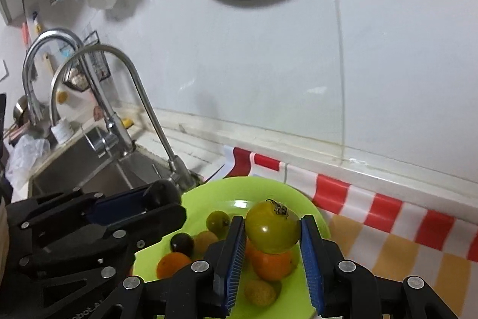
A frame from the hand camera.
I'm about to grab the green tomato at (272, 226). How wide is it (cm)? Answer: 2.7 cm.
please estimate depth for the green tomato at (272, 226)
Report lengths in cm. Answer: 10.5 cm.
